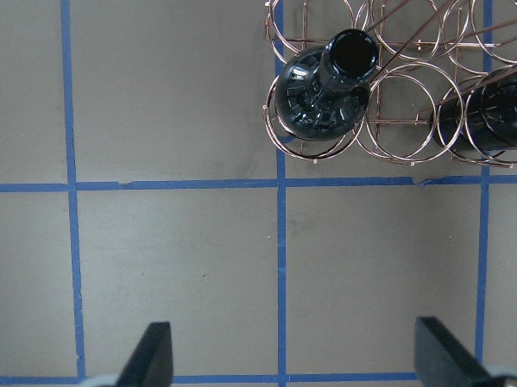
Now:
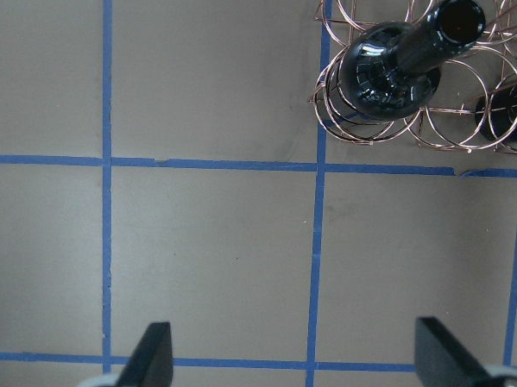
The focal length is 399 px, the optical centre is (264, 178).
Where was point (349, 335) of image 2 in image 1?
[318, 347]
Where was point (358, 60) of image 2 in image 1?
[289, 84]
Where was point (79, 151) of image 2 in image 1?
[45, 177]
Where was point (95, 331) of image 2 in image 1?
[69, 353]
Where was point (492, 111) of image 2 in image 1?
[441, 122]
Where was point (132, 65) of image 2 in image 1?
[92, 92]
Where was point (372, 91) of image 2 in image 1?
[304, 115]
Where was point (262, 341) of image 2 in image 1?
[233, 356]
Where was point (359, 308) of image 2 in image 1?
[327, 320]
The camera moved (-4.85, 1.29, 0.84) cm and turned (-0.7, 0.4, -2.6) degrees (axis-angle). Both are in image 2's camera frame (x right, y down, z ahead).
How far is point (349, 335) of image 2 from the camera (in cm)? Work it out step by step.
In image 1: (318, 347)
Lens distortion: small
Corrected for the turn = (318, 347) rotated by (0.7, -0.4, 2.6) degrees = (307, 343)
Disparity in x = 307 - 349 = -42 px
Pixels from centre = 307 - 264 = 43 px
Depth = (focal length * move right - pixels from centre * move ahead) / disparity = (399 * (-4.85) - 43 * 0.84) / (-42) = (-1935.15 - 36.12) / (-42) = -1971.27 / (-42) = 46.9 cm
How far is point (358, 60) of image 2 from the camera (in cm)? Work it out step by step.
In image 1: (289, 84)
Lens distortion: small
Corrected for the turn = (289, 84) rotated by (0.7, -0.4, 2.6) degrees = (291, 80)
Disparity in x = 291 - 358 = -67 px
Pixels from centre = 291 - 264 = 27 px
Depth = (focal length * move right - pixels from centre * move ahead) / disparity = (399 * (-4.85) - 27 * 0.84) / (-67) = (-1935.15 - 22.68) / (-67) = -1957.83 / (-67) = 29.2 cm
